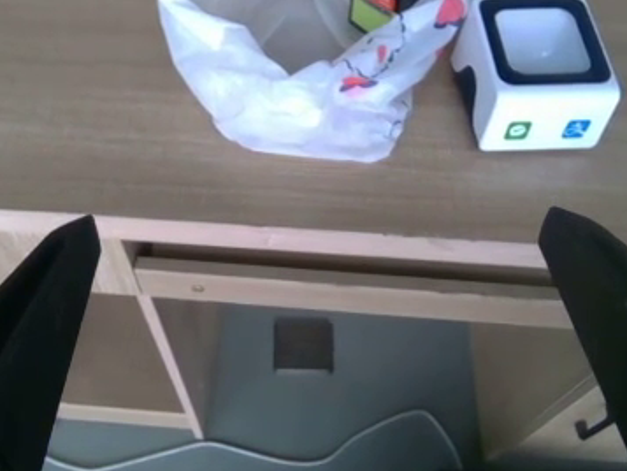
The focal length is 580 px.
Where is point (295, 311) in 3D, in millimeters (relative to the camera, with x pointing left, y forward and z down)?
(35, 1141, 154)

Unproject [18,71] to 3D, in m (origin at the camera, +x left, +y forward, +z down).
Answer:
(0.252, 0.480, -0.140)

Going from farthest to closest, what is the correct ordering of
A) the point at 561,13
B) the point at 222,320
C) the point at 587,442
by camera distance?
the point at 222,320
the point at 587,442
the point at 561,13

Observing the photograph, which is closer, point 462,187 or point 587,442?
point 462,187

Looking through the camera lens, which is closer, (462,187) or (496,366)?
(462,187)

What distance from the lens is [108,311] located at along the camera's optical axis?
3.199 ft

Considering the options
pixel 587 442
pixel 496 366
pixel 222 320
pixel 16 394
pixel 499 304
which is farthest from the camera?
pixel 222 320

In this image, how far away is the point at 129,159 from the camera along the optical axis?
0.431m

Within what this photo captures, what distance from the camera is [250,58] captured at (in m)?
0.395

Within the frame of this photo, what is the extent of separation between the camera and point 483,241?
0.415 meters

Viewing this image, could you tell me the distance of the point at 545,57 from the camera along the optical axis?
17.44 inches

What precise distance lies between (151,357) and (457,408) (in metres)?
0.553

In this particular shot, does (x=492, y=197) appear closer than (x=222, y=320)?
Yes

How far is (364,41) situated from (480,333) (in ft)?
2.571

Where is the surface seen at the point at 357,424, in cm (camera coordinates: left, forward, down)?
(-7.7, 102.9, 33.9)

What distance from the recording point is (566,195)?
44.7cm

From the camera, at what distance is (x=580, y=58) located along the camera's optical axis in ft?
1.460

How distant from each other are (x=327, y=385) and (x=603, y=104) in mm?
754

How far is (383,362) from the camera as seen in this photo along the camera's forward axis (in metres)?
1.100

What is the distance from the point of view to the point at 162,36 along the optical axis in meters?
0.519

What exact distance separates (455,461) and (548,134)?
2.384 ft

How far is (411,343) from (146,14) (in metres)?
0.800

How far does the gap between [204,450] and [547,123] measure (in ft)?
2.611
